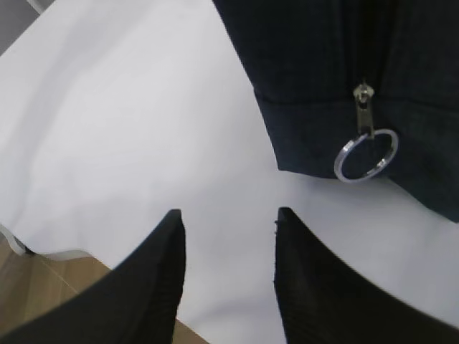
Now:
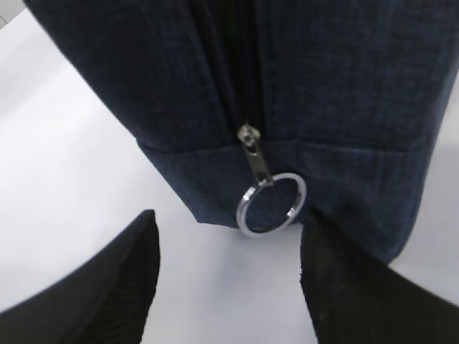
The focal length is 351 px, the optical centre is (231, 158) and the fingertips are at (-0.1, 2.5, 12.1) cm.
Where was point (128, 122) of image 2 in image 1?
[255, 76]
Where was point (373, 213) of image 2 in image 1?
[453, 176]
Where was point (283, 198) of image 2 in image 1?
[372, 152]
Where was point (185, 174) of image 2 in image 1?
[293, 124]
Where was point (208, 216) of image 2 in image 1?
[295, 163]
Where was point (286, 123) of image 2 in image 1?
[401, 86]
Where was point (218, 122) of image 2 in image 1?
[337, 79]
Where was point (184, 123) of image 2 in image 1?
[306, 79]
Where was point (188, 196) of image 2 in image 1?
[285, 144]
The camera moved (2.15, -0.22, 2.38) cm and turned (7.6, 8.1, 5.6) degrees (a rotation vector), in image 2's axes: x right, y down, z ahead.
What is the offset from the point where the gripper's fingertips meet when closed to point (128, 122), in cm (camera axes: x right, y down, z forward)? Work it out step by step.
Match in image 1: (255, 76)
Lens distortion: small
Without the rotation = (255, 76) rotated by (-7.6, -8.1, -5.6) degrees = (200, 124)
Parallax in x = 200 − 128 = 72 px
Pixels from centre = 200 − 231 = -31 px
Depth = (focal length × move right − pixels from centre × move ahead) ÷ parallax = (351 × 2.15 − (-31) × 2.38) ÷ 72 = (754.65 − (-73.78)) ÷ 72 = 828.43 ÷ 72 = 11.5 cm
Right of the camera = (x − centre x) × depth ÷ focal length = (128 − 231) × 11.5 ÷ 351 = -3.4 cm
Down from the camera = (y − centre y) × depth ÷ focal length = (122 − 158) × 11.5 ÷ 351 = -1.2 cm
From the fingertips = (right, down, depth) − fingertips = (-3.4, -1.2, 11.5) − (-0.1, 2.5, 12.1) = (-3.3, -3.7, -0.6) cm
Between the fingers? no
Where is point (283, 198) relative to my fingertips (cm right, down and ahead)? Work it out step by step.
Match in image 1: (372, 152)
Lens distortion: small
Without the rotation = (372, 152) rotated by (-7.6, -8.1, -5.6) degrees = (319, 187)
Parallax in x = 319 − 283 = 36 px
Pixels from centre = 319 − 231 = 88 px
Depth = (focal length × move right − pixels from centre × move ahead) ÷ parallax = (351 × 2.15 − 88 × 2.38) ÷ 36 = (754.65 − 209.44) ÷ 36 = 545.21 ÷ 36 = 15.1 cm
Right of the camera = (x − centre x) × depth ÷ focal length = (283 − 231) × 15.1 ÷ 351 = 2.2 cm
Down from the camera = (y − centre y) × depth ÷ focal length = (198 − 158) × 15.1 ÷ 351 = 1.7 cm
From the fingertips = (right, down, depth) − fingertips = (2.2, 1.7, 15.1) − (-0.1, 2.5, 12.1) = (2.3, -0.8, 3.0) cm
Between the fingers? no
